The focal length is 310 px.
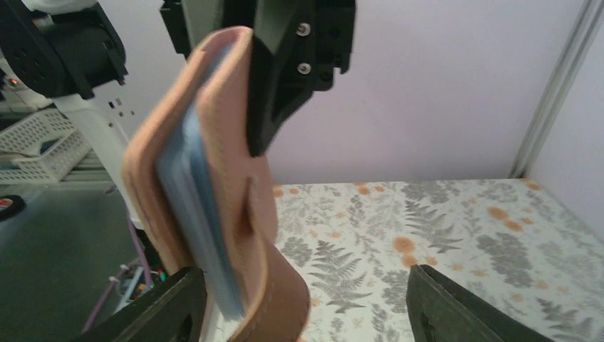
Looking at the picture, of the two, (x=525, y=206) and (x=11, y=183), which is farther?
(x=11, y=183)

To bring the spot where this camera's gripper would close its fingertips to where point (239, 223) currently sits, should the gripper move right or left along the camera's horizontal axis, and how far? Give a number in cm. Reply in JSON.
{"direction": "left", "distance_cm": 2.1}

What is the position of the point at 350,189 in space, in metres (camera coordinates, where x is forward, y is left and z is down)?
(0.728, -0.113, 0.036)

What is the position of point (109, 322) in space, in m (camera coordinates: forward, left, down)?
(0.062, 0.040, 0.030)

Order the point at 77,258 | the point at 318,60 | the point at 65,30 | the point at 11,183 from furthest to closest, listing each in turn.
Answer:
the point at 11,183
the point at 77,258
the point at 65,30
the point at 318,60

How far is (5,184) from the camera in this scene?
75.6 cm

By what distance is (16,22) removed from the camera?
0.898 ft

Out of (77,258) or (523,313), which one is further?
(77,258)

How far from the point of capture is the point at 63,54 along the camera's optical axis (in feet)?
0.98

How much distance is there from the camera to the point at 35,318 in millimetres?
472

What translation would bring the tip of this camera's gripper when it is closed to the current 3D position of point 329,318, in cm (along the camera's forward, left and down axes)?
(37.3, -3.8, 18.8)

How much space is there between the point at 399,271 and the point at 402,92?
377 mm

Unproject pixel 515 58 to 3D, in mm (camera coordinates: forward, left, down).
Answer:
(626, -439, -239)

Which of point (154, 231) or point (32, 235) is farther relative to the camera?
point (32, 235)

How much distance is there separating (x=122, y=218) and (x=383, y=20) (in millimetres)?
674

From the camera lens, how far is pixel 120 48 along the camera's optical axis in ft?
1.15

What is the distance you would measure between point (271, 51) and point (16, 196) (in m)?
0.88

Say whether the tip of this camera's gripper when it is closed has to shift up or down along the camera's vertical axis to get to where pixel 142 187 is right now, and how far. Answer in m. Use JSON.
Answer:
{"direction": "up", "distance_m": 0.031}

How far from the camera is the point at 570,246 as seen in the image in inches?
22.52

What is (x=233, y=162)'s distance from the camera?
86 mm

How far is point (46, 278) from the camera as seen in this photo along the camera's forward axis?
53.2cm

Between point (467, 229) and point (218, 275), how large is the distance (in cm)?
63.6

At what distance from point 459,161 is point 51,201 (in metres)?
0.99

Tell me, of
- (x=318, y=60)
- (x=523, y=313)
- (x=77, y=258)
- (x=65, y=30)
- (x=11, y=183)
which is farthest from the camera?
(x=11, y=183)

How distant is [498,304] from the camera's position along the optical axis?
47.9cm

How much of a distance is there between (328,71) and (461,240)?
0.55 metres

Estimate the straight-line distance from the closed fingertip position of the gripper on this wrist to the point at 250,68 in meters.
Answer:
0.08
